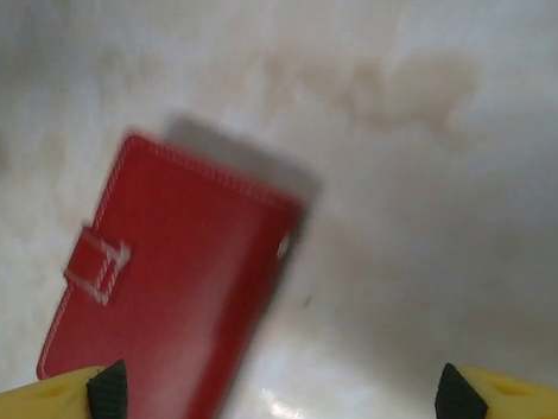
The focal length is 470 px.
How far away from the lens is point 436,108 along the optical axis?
0.14 metres

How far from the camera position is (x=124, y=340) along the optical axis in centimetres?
16.1

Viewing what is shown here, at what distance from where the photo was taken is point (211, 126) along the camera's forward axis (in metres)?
0.18

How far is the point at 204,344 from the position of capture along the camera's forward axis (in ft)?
0.49

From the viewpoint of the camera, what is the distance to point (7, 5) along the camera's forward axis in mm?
276

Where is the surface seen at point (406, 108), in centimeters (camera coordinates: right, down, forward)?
(3.9, -3.1, 14.1)

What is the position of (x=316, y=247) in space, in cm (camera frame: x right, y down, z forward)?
(1.2, 1.2, 15.0)

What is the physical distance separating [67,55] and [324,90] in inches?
5.99

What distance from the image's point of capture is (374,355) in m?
0.14

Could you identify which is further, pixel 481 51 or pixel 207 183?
pixel 207 183

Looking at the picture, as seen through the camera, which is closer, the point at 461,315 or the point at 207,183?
the point at 461,315

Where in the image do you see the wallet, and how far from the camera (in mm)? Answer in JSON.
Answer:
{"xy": [178, 304], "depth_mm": 153}

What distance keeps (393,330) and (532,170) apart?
2.26 inches

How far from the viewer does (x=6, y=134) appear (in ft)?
0.84

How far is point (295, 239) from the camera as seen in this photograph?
0.15 m

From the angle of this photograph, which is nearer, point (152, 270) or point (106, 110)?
point (152, 270)

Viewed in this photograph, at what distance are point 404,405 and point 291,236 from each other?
61 millimetres

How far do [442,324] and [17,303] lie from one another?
203mm
